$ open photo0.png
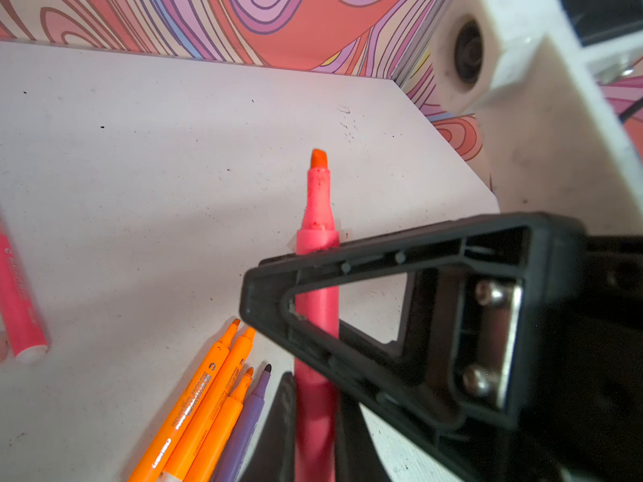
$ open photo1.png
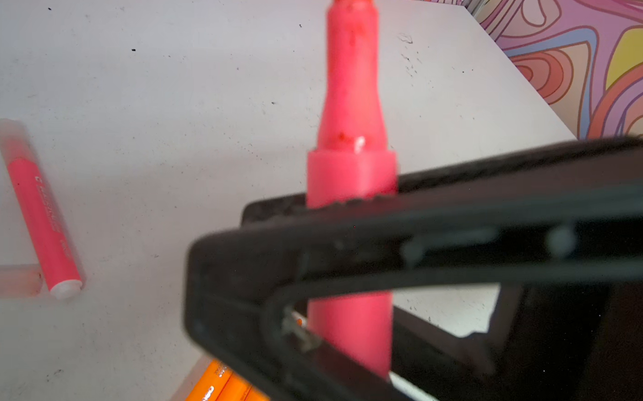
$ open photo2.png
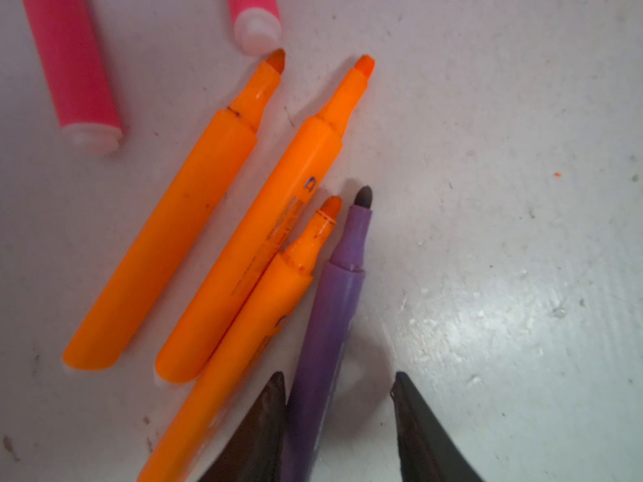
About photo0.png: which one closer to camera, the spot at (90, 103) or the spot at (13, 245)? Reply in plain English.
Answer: The nearer to the camera, of the spot at (90, 103) and the spot at (13, 245), is the spot at (13, 245).
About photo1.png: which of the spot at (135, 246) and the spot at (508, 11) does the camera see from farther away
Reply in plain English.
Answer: Between the spot at (508, 11) and the spot at (135, 246), the one that lies farther from the camera is the spot at (508, 11).
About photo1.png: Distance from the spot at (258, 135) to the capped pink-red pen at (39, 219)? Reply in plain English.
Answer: The distance of the capped pink-red pen at (39, 219) from the spot at (258, 135) is about 0.176 m.
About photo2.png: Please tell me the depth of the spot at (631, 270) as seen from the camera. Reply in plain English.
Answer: The spot at (631, 270) appears at a camera distance of 0.090 m.
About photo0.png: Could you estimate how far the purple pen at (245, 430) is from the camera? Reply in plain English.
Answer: The purple pen at (245, 430) lies at roughly 0.202 m from the camera.
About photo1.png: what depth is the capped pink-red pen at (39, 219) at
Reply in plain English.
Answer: From the lens, the capped pink-red pen at (39, 219) is about 0.214 m away.
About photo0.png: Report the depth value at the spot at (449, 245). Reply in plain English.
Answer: Relative to the camera, the spot at (449, 245) sits at a depth of 0.073 m.
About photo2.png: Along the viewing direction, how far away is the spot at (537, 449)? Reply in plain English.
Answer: Measured from the camera, the spot at (537, 449) is 0.099 m away.
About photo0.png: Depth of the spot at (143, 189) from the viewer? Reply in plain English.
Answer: Relative to the camera, the spot at (143, 189) sits at a depth of 0.276 m.
